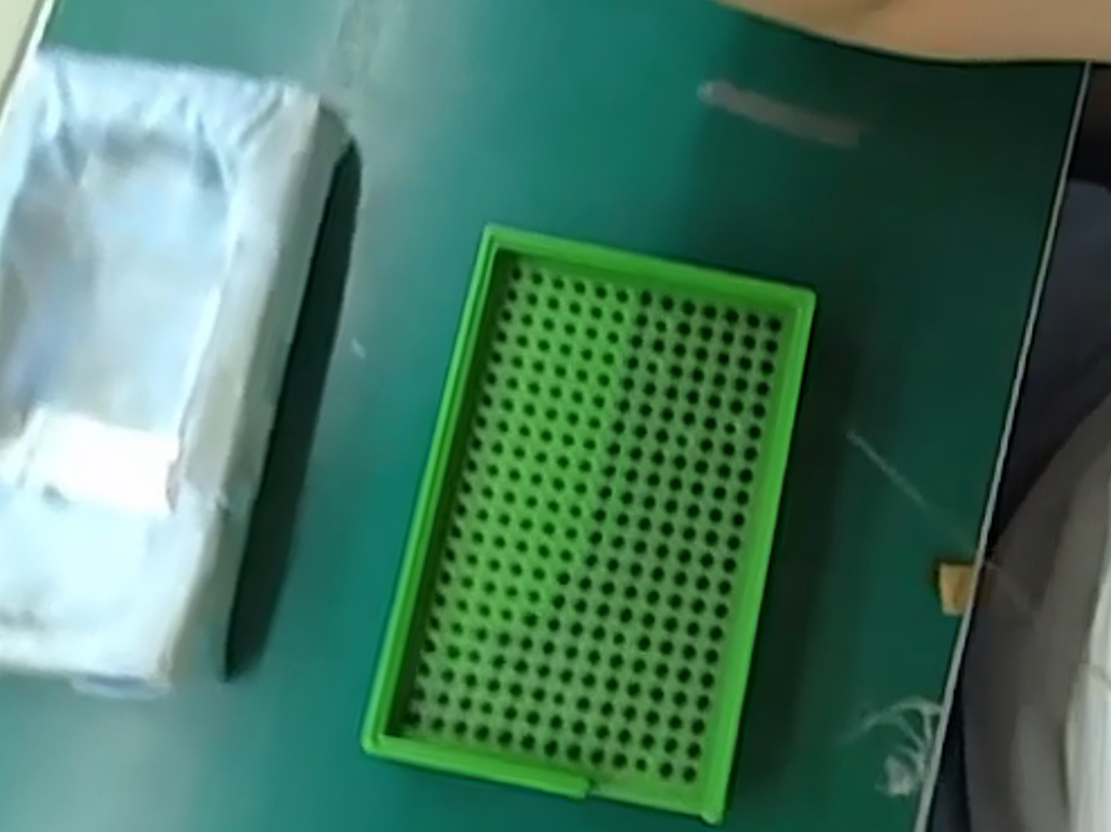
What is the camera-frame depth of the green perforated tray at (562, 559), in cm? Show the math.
Edge pixels: (649, 255), (540, 789)
Physical size across the view ~ 14.6 cm
Apparent size = sqrt((649 - 540)**2 + (789 - 255)**2) = 545 px
Focal length ~ 1290 px
Distance = focal length * physical size / apparent size = 1290 * 14.6 / 545 = 34.6 cm
